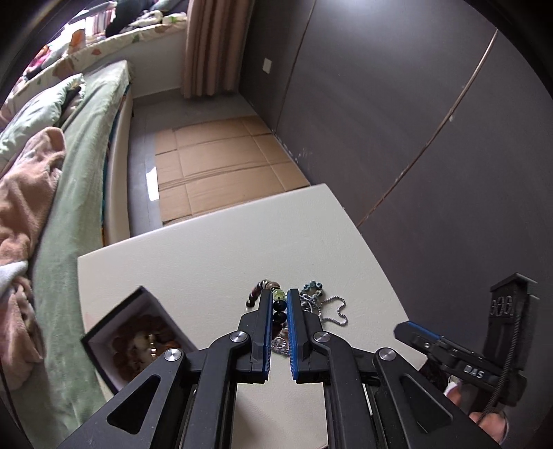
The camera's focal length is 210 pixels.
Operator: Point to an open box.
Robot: (138, 340)
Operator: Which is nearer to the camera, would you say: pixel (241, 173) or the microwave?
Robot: Not in frame
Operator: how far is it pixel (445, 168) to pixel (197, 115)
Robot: 132.9 cm
